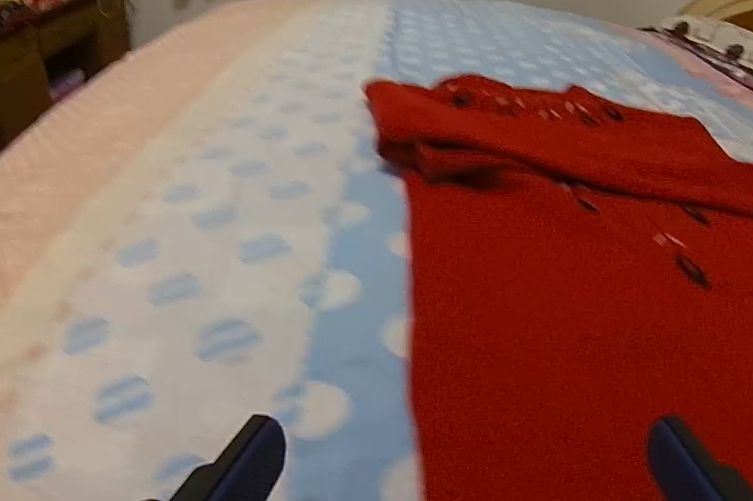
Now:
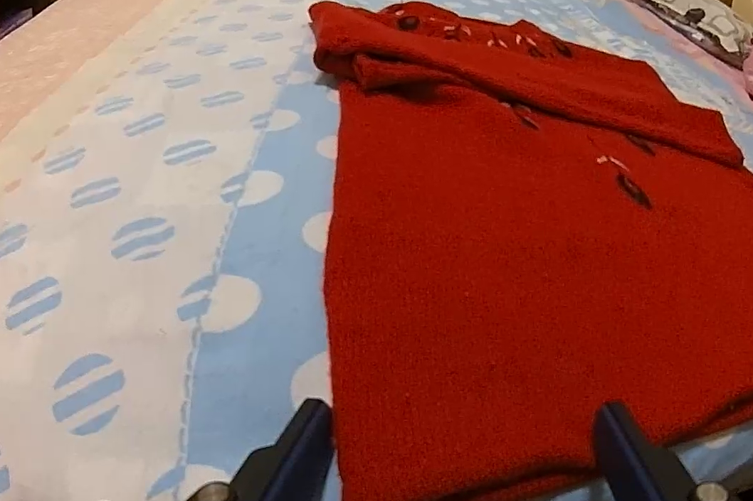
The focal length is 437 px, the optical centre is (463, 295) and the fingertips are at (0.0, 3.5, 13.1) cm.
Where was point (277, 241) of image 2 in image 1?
[359, 347]
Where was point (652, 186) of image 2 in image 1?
[708, 261]
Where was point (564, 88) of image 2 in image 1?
[618, 161]
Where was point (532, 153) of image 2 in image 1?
[594, 237]
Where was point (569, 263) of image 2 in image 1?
[633, 353]
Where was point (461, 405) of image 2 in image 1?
out of view
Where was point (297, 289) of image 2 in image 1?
[382, 397]
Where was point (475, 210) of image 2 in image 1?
[546, 311]
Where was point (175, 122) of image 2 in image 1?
[245, 215]
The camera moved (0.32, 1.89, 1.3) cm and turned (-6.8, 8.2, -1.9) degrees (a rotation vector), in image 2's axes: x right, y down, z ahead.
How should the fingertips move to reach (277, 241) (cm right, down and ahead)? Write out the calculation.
Same point in image 1: (359, 347)
Lens distortion: too large to triangulate
Depth ≈ 15.0 cm
Right of the camera ≈ -6.9 cm
Down from the camera ≈ -2.0 cm
From the fingertips = (right, down, depth) - fingertips = (-6.9, -2.0, 15.0) - (0.0, 3.5, 13.1) = (-6.9, -5.5, 1.9) cm
Between the fingers? no
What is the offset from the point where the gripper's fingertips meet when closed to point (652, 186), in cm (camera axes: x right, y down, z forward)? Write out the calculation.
Same point in image 1: (708, 261)
Lens distortion: too large to triangulate
Depth ≈ 22.3 cm
Right of the camera ≈ 10.6 cm
Down from the camera ≈ -6.1 cm
From the fingertips = (right, down, depth) - fingertips = (10.6, -6.1, 22.3) - (0.0, 3.5, 13.1) = (10.6, -9.6, 9.2) cm
Between the fingers? no
